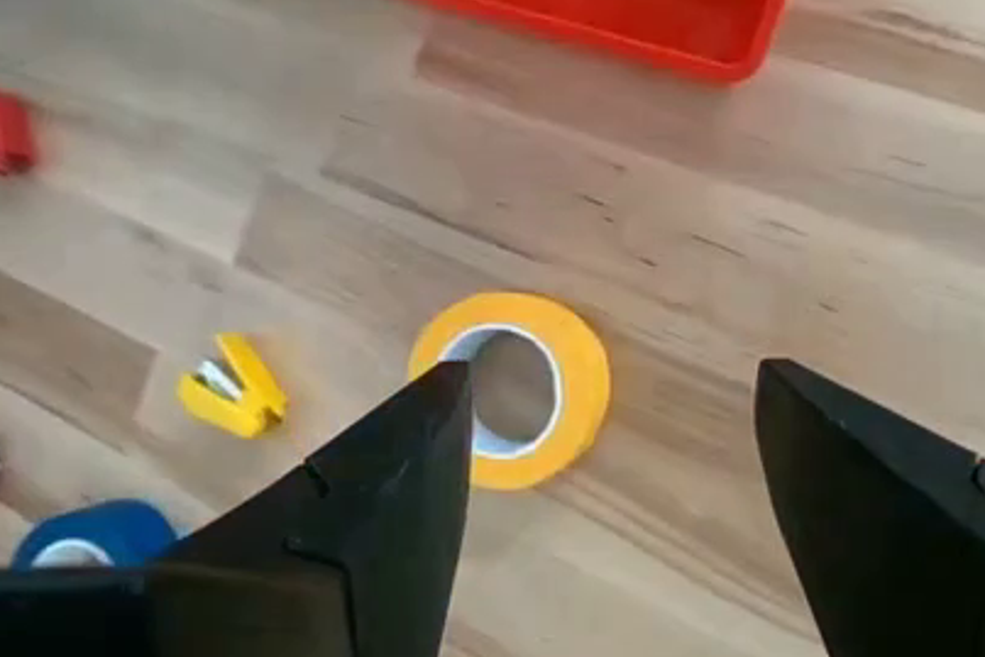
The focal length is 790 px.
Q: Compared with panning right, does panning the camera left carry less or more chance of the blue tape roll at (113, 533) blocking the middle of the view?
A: more
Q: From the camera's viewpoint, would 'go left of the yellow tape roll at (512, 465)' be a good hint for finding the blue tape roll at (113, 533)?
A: yes
